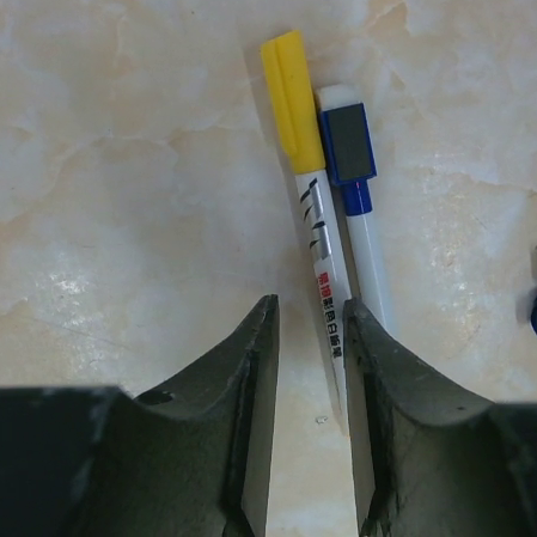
The longest measurement of the yellow cap near (x=284, y=58) is around 3.9 cm.
The real-world width of the yellow cap near (x=284, y=58) is close to 1.2 cm.
